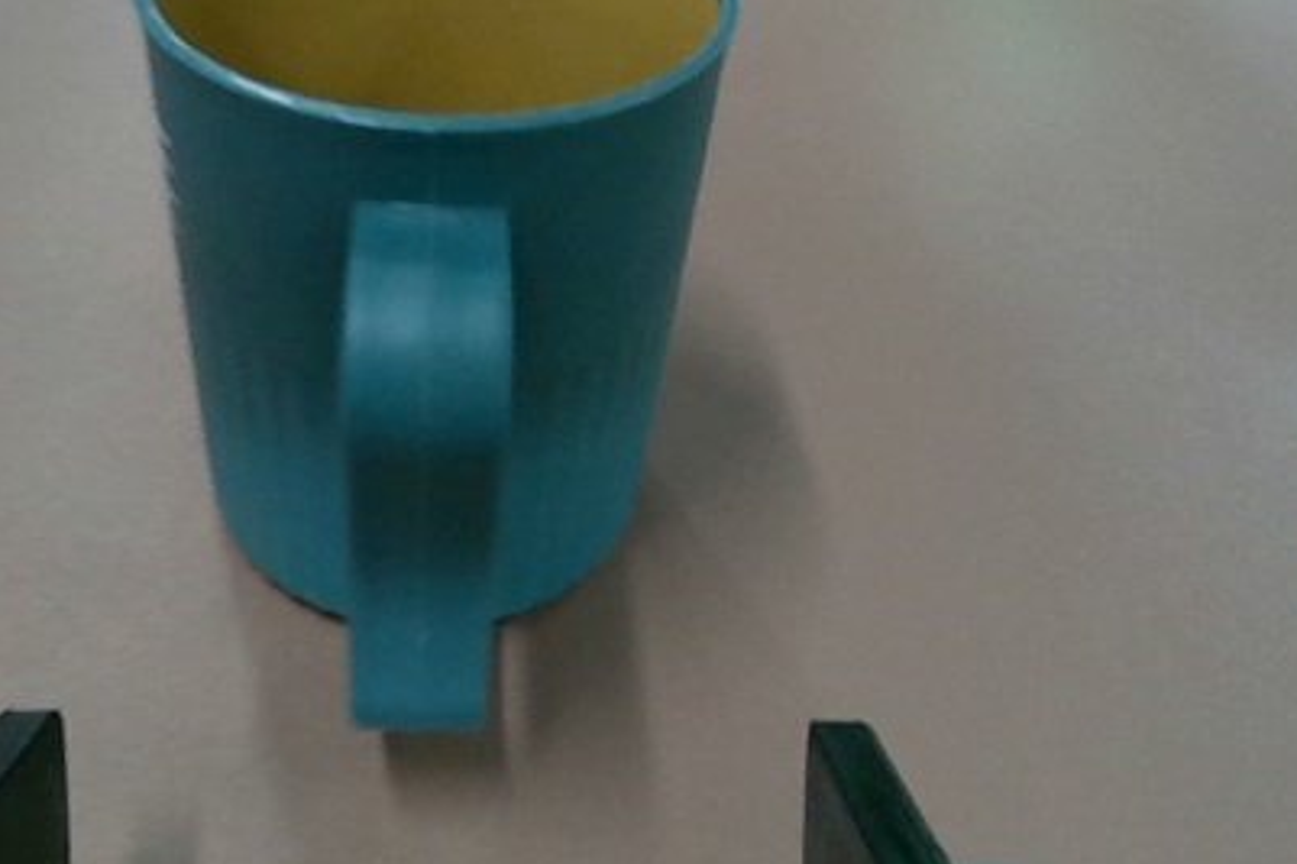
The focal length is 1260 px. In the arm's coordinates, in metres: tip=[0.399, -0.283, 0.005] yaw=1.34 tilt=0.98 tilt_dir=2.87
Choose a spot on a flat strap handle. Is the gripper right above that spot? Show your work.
Flat strap handle: pixel (428, 448)
Spot straight below the gripper: (442, 740)
Error right in the image: about -0.002 m
Error up in the image: about 0.006 m
Image right, in the arm's axes = (cos(yaw), sin(yaw)) = (cos(1.34), sin(1.34)) = (0.229, 0.973)
Image up, in the arm's axes = (-sin(yaw), cos(yaw)) = (-0.973, 0.229)
Move = error right * image right + error up * image up = -0.002 * (0.229, 0.973) + 0.006 * (-0.973, 0.229) = (-0.006, -0.001) m
Target = tip + move = (0.399, -0.283) + (-0.006, -0.001) = (0.393, -0.284) m
Length of the move = sqrt((-0.006)^2 + (-0.001)^2) = 0.006 m
Lined up (within 0.02 m)? 0.006 < 0.02, so yes
